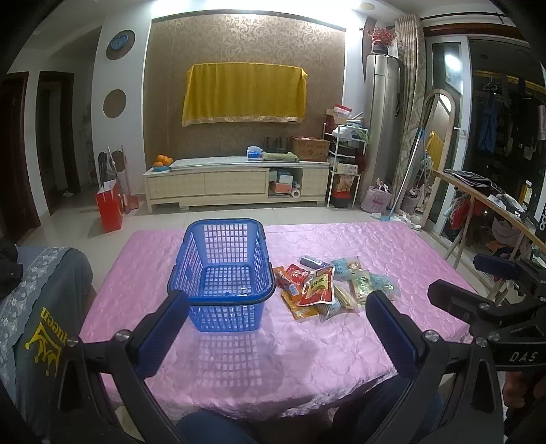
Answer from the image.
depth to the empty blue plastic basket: 1.7 feet
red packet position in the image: [316, 287]
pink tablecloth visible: Y
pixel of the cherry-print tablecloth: Not in view
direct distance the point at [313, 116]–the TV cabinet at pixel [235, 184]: 3.5 feet
